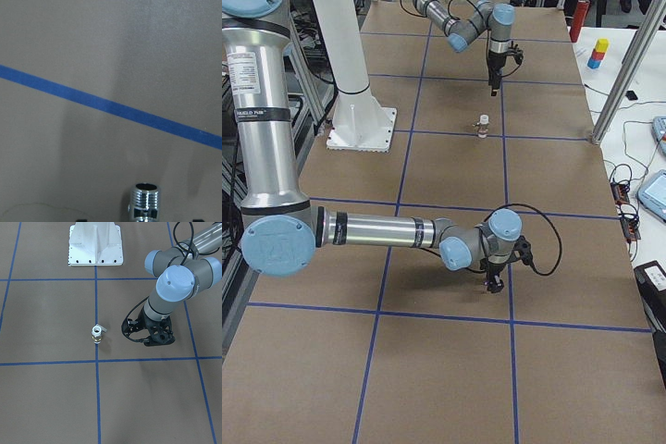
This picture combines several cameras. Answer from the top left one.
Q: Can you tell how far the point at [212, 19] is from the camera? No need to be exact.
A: ~16 cm
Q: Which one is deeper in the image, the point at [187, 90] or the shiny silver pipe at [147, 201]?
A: the point at [187, 90]
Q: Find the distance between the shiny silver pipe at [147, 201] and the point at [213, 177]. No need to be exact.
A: ~7 cm
